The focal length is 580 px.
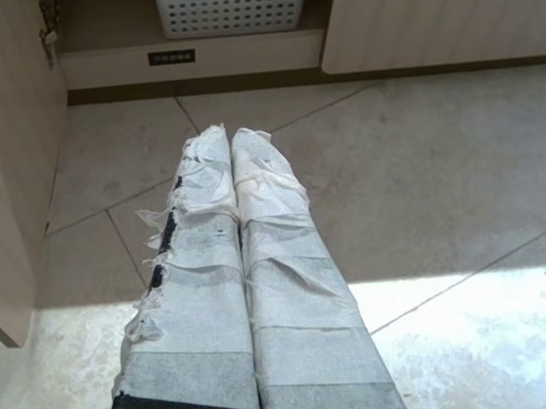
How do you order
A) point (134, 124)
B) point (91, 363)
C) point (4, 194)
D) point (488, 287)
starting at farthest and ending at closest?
point (134, 124) > point (488, 287) > point (91, 363) > point (4, 194)

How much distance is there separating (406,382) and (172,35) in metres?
0.604

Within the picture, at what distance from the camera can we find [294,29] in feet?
2.919

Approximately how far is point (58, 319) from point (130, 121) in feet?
1.132

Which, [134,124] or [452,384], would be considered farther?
[134,124]

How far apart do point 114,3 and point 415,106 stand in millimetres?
522

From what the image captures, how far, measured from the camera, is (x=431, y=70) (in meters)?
1.000

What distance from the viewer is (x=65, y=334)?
731mm

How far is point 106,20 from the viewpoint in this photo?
899 mm

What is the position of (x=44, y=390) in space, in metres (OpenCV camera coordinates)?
(-0.289, 0.236, 0.692)

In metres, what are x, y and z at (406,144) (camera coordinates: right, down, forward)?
(0.197, -0.094, 0.921)

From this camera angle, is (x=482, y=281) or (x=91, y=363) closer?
(x=91, y=363)

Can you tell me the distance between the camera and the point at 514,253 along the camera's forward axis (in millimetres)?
833

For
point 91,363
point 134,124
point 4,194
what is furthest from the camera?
point 134,124

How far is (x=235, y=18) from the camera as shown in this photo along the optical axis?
0.880 metres

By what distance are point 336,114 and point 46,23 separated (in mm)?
468

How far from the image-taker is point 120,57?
2.772 ft

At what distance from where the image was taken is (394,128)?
3.071 feet

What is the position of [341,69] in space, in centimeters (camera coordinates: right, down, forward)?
(10.1, -21.2, 91.9)

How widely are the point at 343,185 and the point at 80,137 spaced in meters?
0.419

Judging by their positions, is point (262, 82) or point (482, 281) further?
point (262, 82)

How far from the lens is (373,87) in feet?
3.208

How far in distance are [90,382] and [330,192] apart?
42.9cm
